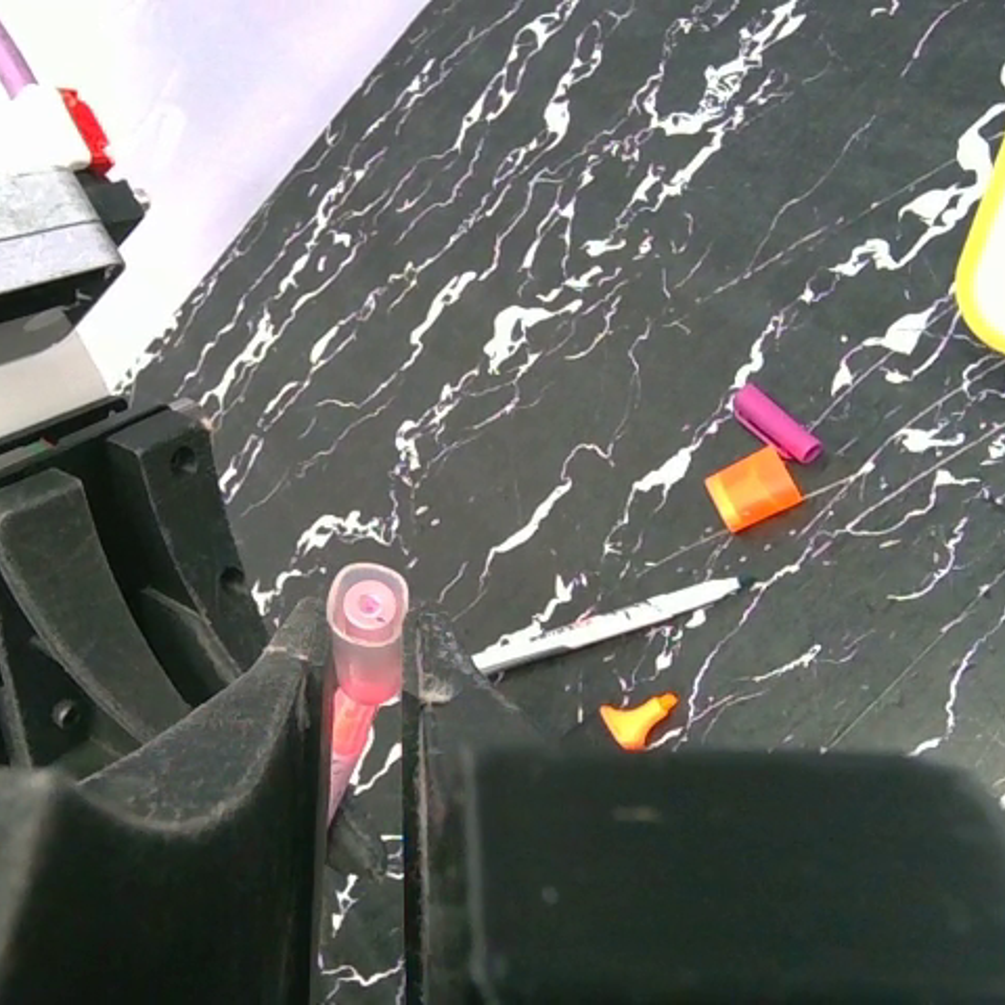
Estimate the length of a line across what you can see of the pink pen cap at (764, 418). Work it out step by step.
Actual span: about 4.1 cm
Opposite edges: (738, 395), (812, 460)
Span in pixels = sqrt((812 - 738)^2 + (460 - 395)^2) = 98 px
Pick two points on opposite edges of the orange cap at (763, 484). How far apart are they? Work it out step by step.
Actual span: about 3.1 cm
Opposite edges: (718, 508), (789, 471)
Span in pixels = sqrt((789 - 718)^2 + (508 - 471)^2) = 80 px
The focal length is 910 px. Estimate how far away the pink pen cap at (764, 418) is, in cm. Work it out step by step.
Depth = focal length * actual span / span in pixels = 910 * 4.1 / 98 = 38.1 cm
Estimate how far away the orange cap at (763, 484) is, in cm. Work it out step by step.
Depth = focal length * actual span / span in pixels = 910 * 3.1 / 80 = 35.3 cm
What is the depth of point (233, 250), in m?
0.640
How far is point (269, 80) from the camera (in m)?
0.634
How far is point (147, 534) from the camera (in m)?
0.213
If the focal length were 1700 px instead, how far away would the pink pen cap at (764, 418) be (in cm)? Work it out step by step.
Depth = focal length * actual span / span in pixels = 1700 * 4.1 / 98 = 71.1 cm
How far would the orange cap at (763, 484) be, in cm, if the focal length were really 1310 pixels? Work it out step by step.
Depth = focal length * actual span / span in pixels = 1310 * 3.1 / 80 = 50.8 cm
